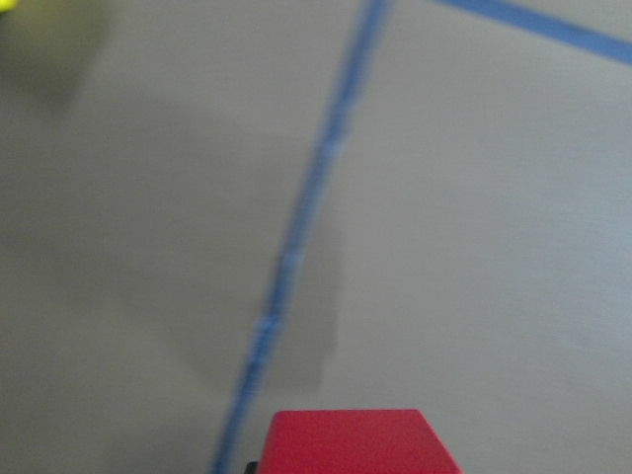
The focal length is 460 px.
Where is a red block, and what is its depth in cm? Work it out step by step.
Pixel: (328, 441)
Edge pixels: (266, 441), (440, 441)
Size in pixels = 440 - 266 = 174 px
Physical size ≈ 5.3 cm
Depth = focal length * physical size / size in pixels = 460 * 5.3 / 174 = 14.0 cm
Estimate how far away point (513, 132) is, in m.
0.221
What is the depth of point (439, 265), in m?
0.219
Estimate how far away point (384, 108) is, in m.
0.216
